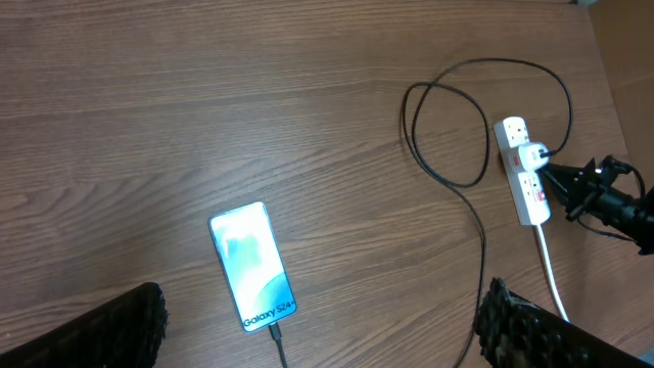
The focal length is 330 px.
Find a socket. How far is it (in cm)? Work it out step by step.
Pixel: (512, 134)
Endpoints: (507, 117), (537, 224)
Apparent size = sqrt((537 - 507)^2 + (224 - 117)^2) = 111 px
True size ≈ 20.7 cm
Depth = focal length * true size / apparent size = 330 * 20.7 / 111 = 61.5 cm
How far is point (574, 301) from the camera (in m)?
0.662
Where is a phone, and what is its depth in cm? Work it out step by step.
Pixel: (239, 228)
Endpoints: (234, 210), (271, 323)
Apparent size = sqrt((271 - 234)^2 + (323 - 210)^2) = 119 px
True size ≈ 15.8 cm
Depth = focal length * true size / apparent size = 330 * 15.8 / 119 = 43.8 cm
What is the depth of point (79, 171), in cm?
39.1
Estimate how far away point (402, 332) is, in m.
0.514
